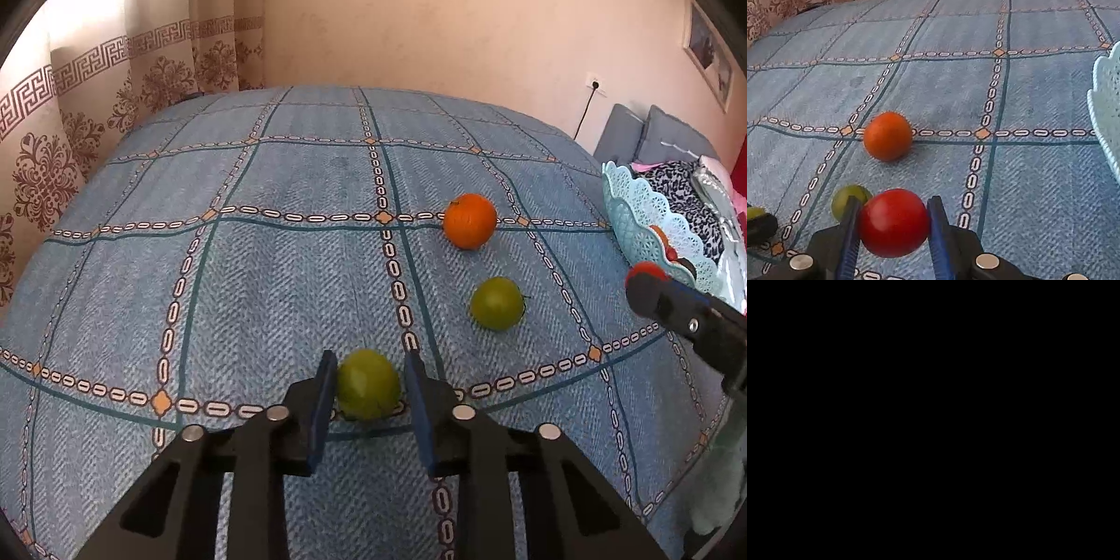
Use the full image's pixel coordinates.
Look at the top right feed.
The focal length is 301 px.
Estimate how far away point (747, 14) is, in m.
0.578
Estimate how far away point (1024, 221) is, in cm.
16.8
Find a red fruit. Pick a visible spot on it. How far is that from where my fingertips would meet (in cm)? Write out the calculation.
Where the fingertips would meet: at (894, 214), depth ≈ 12.9 cm
Red fruit: at (893, 222), depth ≈ 10.6 cm
Forward = object depth − fingertip depth = 10.6 − 12.9 = -2.3 cm
Right of the fingertips ≈ -0.1 cm
Down from the fingertips ≈ -0.3 cm
Straight-line distance = √(forward² + right² + down²) = √((-2.3)² + (-0.1)² + (-0.3)²) = 2.3 cm
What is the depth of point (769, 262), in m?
0.194
